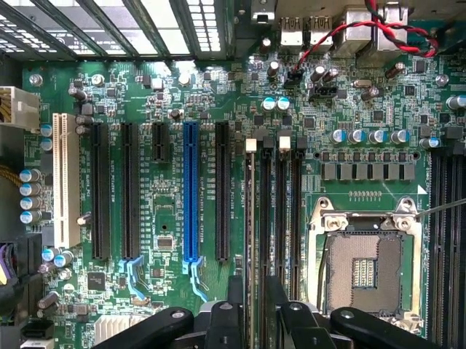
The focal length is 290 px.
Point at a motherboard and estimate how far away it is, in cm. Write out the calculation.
Position in the image: (191, 174)
Opposite edges: (27, 201), (430, 198)
Span in pixels = √((430 − 27)² + (201 − 198)²) = 403 px
Physical span ≈ 26.8 cm
Distance = focal length × physical span ÷ span in pixels = 290 × 26.8 ÷ 403 = 19.3 cm
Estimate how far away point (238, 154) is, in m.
0.192
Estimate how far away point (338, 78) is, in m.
0.190
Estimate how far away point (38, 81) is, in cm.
18.9
